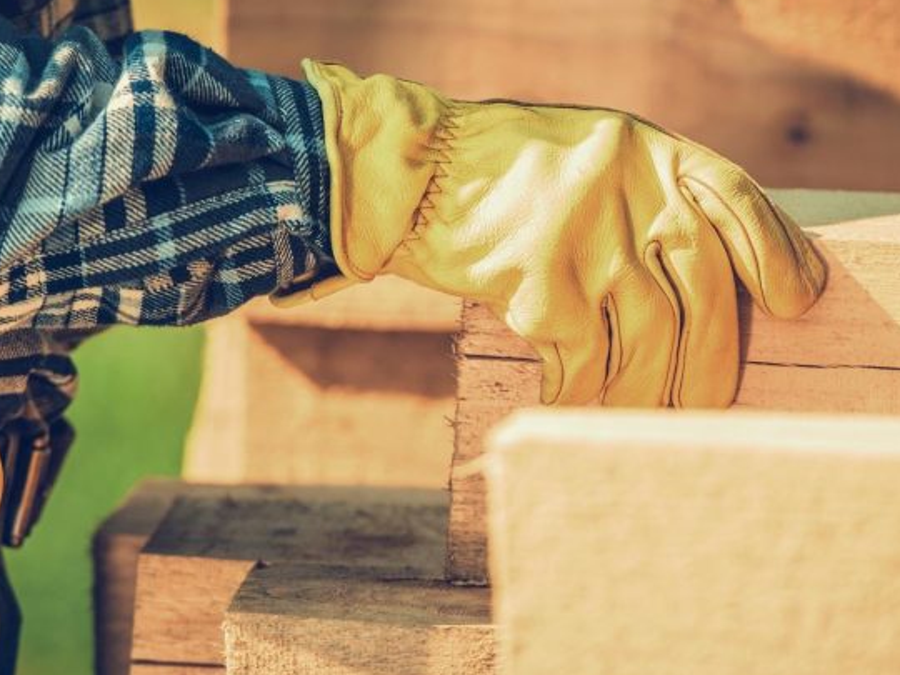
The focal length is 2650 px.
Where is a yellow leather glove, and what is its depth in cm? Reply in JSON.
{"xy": [564, 232], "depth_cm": 106.0}
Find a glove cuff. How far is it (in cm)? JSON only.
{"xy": [379, 160], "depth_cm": 106.7}
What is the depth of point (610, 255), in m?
1.065
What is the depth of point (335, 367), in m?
1.525
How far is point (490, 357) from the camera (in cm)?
109.2
